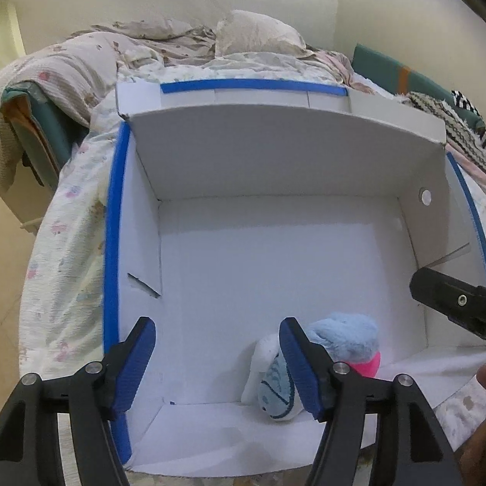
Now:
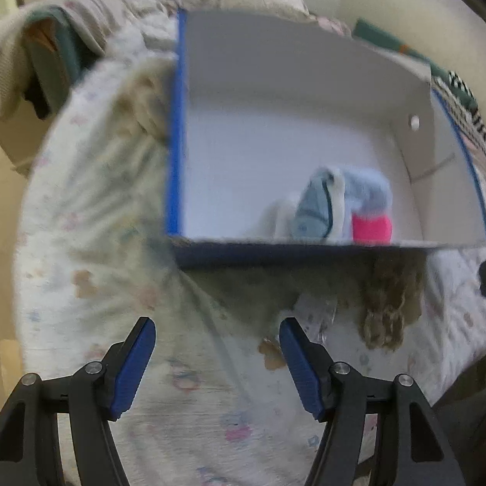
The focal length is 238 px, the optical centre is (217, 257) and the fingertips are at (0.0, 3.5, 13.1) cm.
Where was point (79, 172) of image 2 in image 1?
[63, 297]
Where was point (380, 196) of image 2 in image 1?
[363, 353]
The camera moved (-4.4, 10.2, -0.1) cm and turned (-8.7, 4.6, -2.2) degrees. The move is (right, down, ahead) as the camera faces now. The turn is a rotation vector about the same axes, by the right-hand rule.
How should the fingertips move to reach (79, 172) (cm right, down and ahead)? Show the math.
Match in image 1: (63, 297)
Lens distortion: too large to triangulate
Depth: about 22.5 cm
Right of the camera: about -15.7 cm
Down from the camera: about -9.7 cm
Offset = (right, down, depth) - fingertips = (-15.7, -9.7, 22.5) - (0.0, 3.5, 13.1) = (-15.7, -13.2, 9.4) cm
Is that point where the fingertips would close? no
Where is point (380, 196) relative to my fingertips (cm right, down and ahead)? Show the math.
Match in image 1: (363, 353)
Lens distortion: too large to triangulate
Depth: about 16.0 cm
Right of the camera: about 13.6 cm
Down from the camera: about -5.2 cm
Offset = (right, down, depth) - fingertips = (13.6, -5.2, 16.0) - (0.0, 3.5, 13.1) = (13.6, -8.7, 2.9) cm
Is that point where the fingertips would close? no
